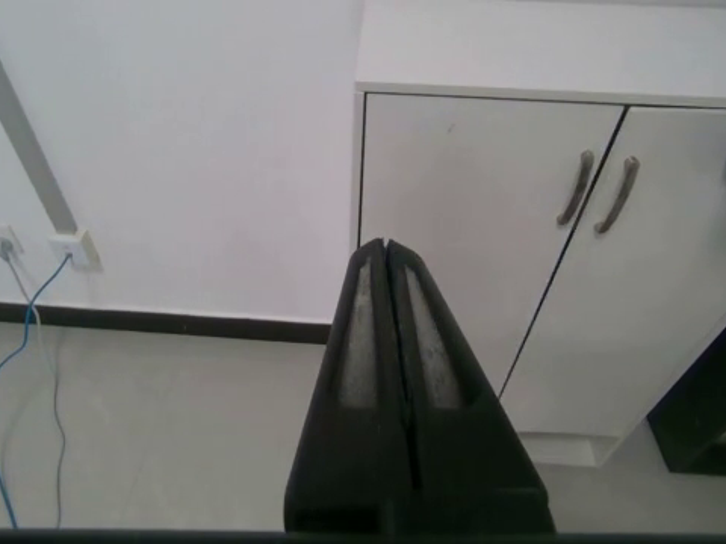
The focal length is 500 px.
<question>distance pixel column 73, row 117 and pixel column 604, row 463
Use cm. Reply in plain English.</question>
<answer>Straight-line distance, pixel column 73, row 117 to pixel column 604, row 463: 129.0 cm.</answer>
<question>Estimate depth: pixel column 719, row 506. Use cm. Answer in a sentence.</question>
<answer>The photo places pixel column 719, row 506 at a depth of 109.7 cm.</answer>
<question>i need the depth for pixel column 215, row 407
Use cm. Answer in a sentence.</question>
<answer>In camera coordinates, pixel column 215, row 407 has a depth of 116.6 cm.</answer>
<question>So how far away from us is pixel column 180, row 216 in this picture in cm? Answer in a sentence.</question>
<answer>In this image, the depth of pixel column 180, row 216 is roughly 102.9 cm.</answer>
<question>camera to pixel column 247, row 334 distance pls
Use cm. Answer in a sentence.</question>
<answer>From the lens, pixel column 247, row 334 is about 128.3 cm away.</answer>
<question>What's the as-the-crow-flies distance from pixel column 180, row 216 to pixel column 719, row 506 in cm? Answer in a sentence.</question>
<answer>Between pixel column 180, row 216 and pixel column 719, row 506, the distance is 131.4 cm.</answer>
<question>Next, the distance between pixel column 247, row 334 and pixel column 215, row 407. Use cm. Answer in a sentence.</question>
<answer>A string stretched from pixel column 247, row 334 to pixel column 215, row 407 would measure 20.3 cm.</answer>
